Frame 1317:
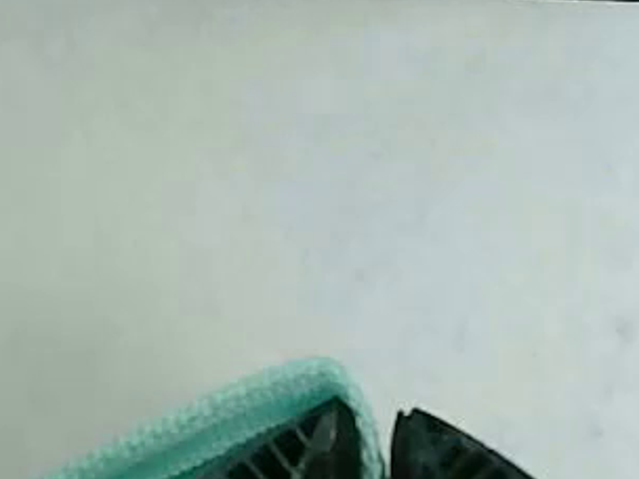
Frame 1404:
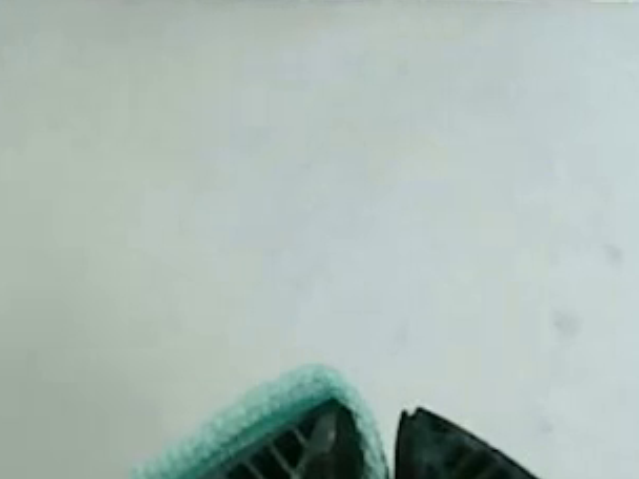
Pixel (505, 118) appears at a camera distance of 38.2 cm.
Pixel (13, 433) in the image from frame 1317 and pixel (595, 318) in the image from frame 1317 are 21.5 cm apart.
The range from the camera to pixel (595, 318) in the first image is 34.1 cm.
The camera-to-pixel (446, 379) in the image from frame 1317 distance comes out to 33.8 cm.
